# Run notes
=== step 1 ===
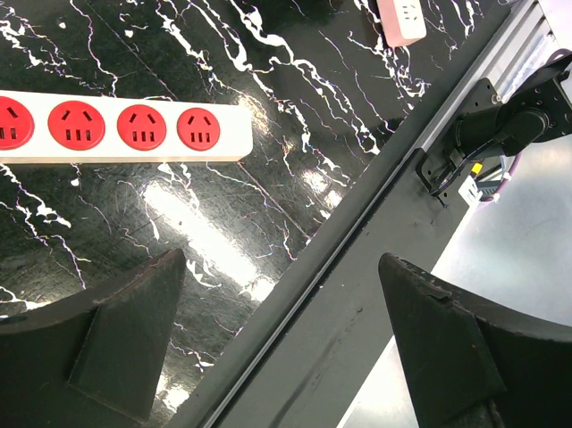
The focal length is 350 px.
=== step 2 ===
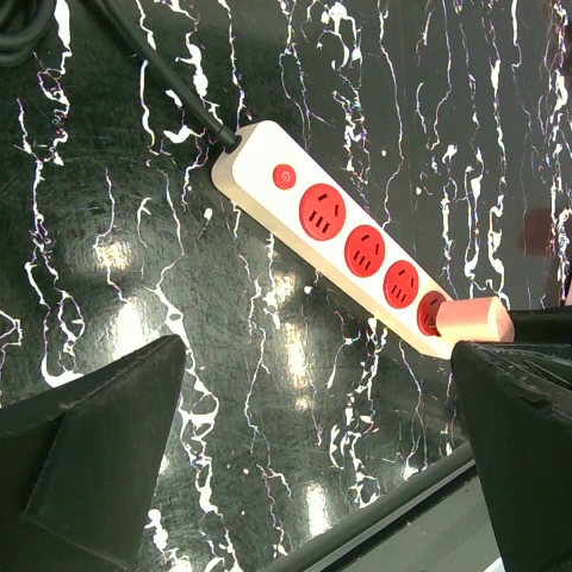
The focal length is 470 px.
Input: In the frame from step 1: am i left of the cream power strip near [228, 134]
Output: no
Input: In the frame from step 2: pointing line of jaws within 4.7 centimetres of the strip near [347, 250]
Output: no
